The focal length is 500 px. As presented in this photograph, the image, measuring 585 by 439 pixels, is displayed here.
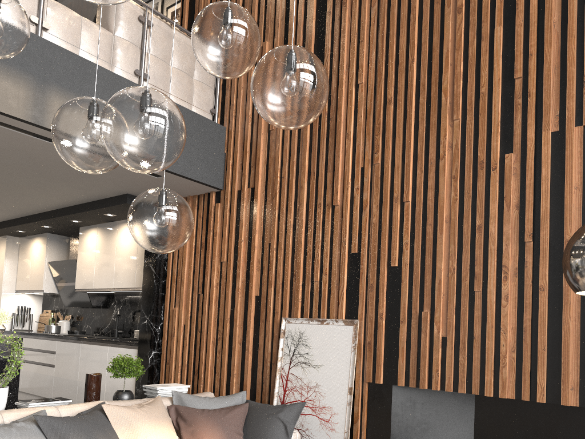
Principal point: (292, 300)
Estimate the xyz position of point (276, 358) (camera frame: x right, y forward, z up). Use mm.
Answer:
(-131, 4155, -475)

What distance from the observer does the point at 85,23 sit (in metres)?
3.73

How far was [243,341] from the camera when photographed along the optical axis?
4433 mm

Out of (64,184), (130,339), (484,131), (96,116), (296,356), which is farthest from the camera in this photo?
(130,339)

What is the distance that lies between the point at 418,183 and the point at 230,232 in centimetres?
183

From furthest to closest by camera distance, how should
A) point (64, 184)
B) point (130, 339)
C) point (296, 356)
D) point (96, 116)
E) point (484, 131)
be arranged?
point (130, 339) → point (64, 184) → point (296, 356) → point (484, 131) → point (96, 116)

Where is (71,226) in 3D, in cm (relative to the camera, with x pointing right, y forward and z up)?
(-284, 641, 96)

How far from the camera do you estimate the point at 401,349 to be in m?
3.47

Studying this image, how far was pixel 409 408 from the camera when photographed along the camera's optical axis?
11.6 ft

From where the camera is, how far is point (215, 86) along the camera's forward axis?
16.2 feet

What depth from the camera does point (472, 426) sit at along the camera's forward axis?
3.58 metres

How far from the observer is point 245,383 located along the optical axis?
432cm

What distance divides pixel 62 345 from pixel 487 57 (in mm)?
5431

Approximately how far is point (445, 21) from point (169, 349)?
368 cm

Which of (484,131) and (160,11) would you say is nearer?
(484,131)

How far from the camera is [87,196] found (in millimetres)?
5264

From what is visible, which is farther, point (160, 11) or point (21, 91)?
point (160, 11)

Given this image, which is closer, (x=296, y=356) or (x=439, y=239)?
(x=439, y=239)

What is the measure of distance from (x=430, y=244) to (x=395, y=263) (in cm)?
28

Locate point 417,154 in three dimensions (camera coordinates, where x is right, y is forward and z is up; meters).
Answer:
(0.88, 3.54, 1.04)

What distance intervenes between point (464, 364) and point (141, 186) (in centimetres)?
332

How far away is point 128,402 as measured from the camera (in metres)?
3.47

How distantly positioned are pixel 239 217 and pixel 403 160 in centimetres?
164
